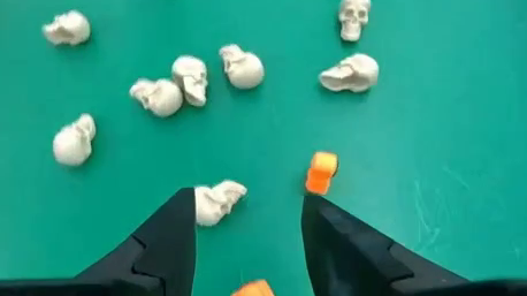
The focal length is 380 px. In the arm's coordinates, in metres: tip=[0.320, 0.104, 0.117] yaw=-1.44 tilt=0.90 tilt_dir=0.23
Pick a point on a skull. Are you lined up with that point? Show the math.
Skull: at (218, 202)
Going straight down, the gripper lands at: (257, 279)
Error right in the picture ≈ -0.018 m
Error up in the picture ≈ 0.036 m
Picture right, in the arm's axes = (cos(yaw), sin(yaw)) = (cos(-1.44), sin(-1.44)) = (0.130, -0.991)
Picture up, in the arm's axes = (-sin(yaw), cos(yaw)) = (0.991, 0.130)
Move = error right × picture right + error up × picture up = -0.018 × (0.130, -0.991) + 0.036 × (0.991, 0.130) = (0.033, 0.023) m
Goal = tip + move = (0.320, 0.104) + (0.033, 0.023) = (0.353, 0.127) m
Distance to move = √(0.033² + 0.023²) = 0.040 m
Lined up (within 0.02 m)? 0.040 ≥ 0.02, so no
